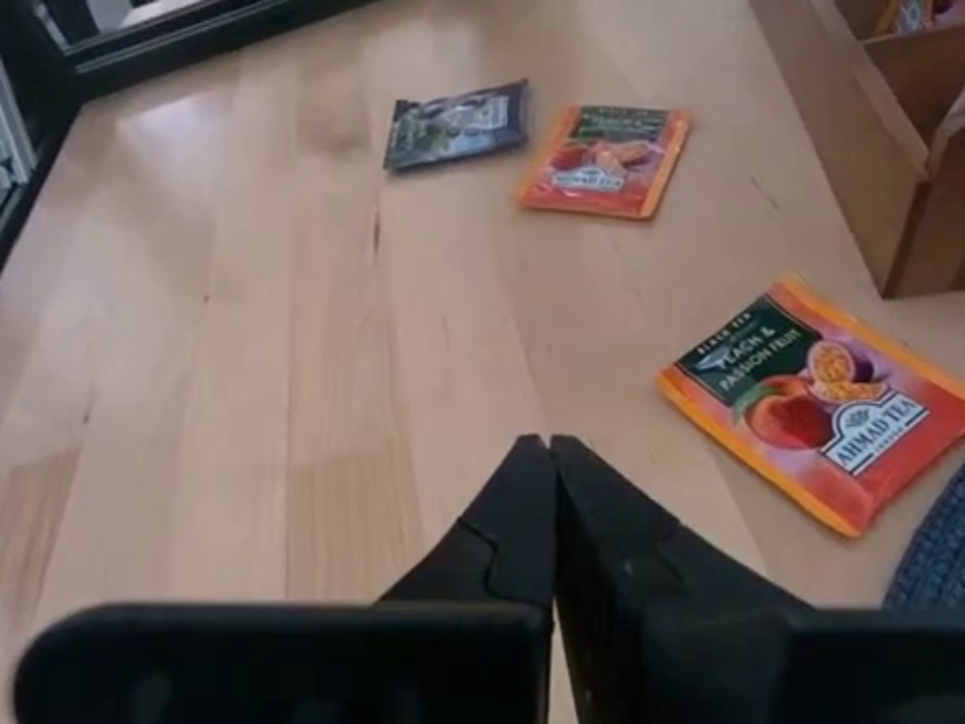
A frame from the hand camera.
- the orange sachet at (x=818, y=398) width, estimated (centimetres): 7.3
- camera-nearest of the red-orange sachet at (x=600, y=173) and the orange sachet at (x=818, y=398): orange sachet
